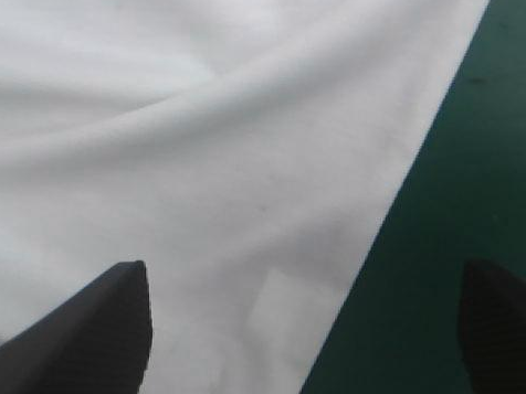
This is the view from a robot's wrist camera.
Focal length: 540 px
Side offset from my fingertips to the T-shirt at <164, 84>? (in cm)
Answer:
left by 4.0
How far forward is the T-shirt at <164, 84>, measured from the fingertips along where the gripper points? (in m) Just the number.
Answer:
0.054
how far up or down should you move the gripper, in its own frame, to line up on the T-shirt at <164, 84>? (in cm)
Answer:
up by 3.7
